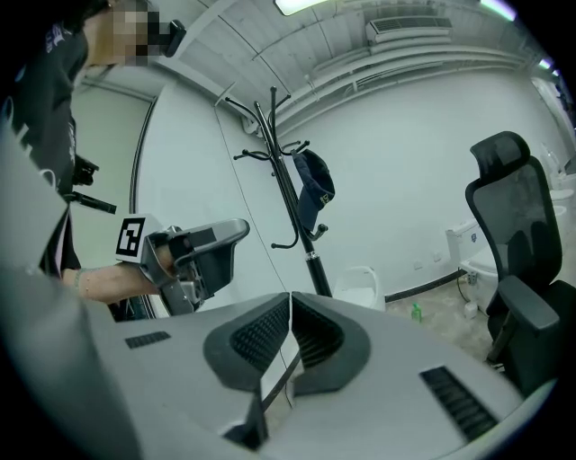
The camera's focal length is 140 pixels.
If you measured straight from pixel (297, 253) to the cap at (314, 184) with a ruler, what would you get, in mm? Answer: 1215 mm
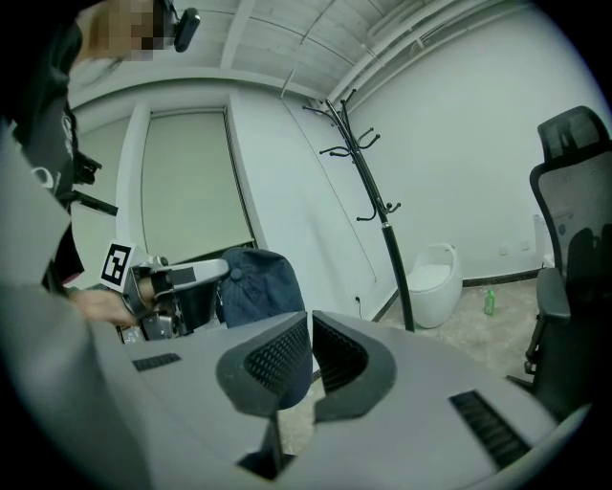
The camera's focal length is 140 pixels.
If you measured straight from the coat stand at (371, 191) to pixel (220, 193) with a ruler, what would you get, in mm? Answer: 1045 mm
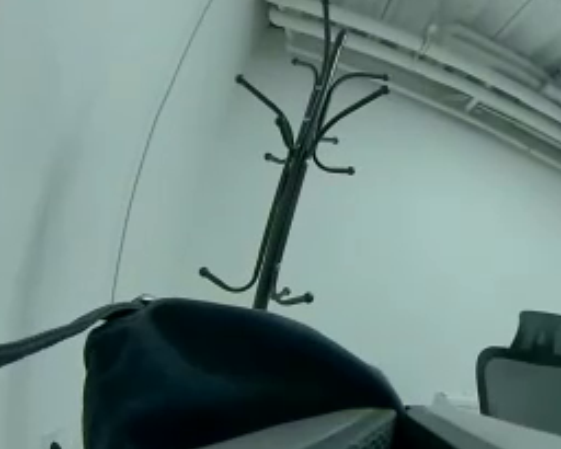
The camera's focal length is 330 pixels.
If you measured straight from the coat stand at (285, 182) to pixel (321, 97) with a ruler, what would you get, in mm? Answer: 234 mm
